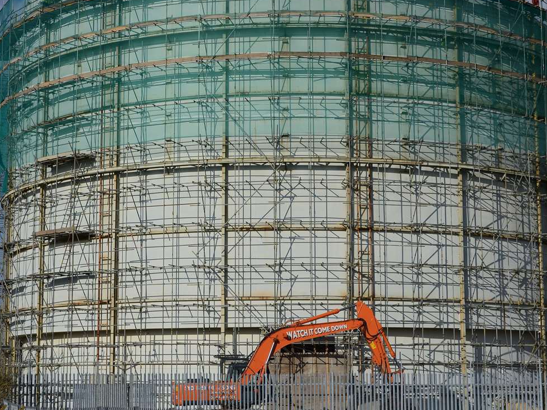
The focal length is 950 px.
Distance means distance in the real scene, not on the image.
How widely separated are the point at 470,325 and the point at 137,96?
14.7m

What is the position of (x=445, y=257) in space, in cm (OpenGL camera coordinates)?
(606, -187, -3362)

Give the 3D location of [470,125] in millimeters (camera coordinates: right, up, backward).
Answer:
(7258, 2944, -35290)

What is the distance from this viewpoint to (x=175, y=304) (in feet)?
109

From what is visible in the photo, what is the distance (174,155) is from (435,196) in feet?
31.0

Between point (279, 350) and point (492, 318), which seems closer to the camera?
point (279, 350)

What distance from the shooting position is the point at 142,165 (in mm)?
34485

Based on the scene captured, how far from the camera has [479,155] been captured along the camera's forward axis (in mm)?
35221

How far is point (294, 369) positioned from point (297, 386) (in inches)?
301

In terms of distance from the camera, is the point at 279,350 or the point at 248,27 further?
the point at 248,27

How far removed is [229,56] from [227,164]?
153 inches

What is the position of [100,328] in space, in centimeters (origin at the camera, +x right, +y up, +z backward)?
(-629, -448, -3458)

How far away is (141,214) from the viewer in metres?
34.5

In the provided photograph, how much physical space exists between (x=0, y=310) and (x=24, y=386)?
10.5 m

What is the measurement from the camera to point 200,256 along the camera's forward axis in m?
33.3

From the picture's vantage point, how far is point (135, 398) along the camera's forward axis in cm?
2455

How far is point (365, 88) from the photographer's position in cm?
3431

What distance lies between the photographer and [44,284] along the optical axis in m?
36.8

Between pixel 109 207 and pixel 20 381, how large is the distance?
6.99 metres

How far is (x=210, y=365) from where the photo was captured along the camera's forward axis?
3266cm

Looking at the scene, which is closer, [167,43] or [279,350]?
[279,350]
